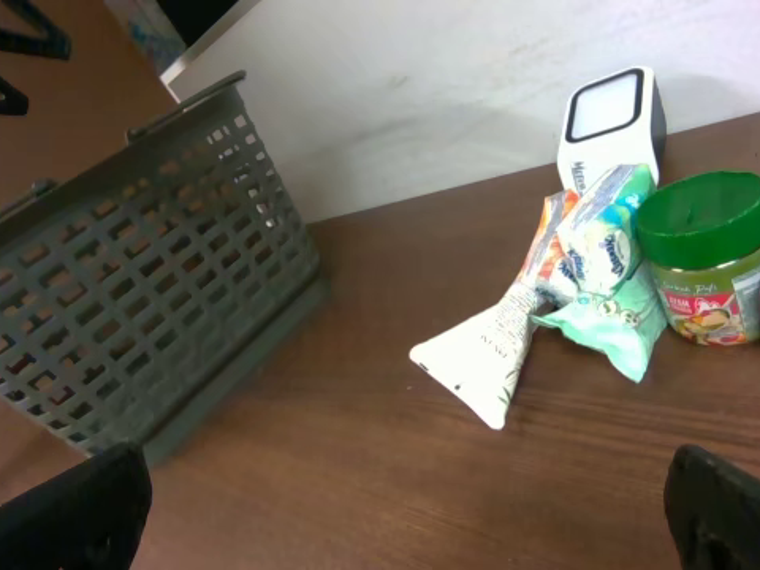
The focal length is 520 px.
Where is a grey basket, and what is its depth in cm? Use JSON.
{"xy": [113, 300], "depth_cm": 49.2}
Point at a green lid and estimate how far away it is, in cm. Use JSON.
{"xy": [703, 220], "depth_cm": 26.9}
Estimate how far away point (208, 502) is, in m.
0.436
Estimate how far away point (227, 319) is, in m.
0.586
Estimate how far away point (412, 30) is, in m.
0.661
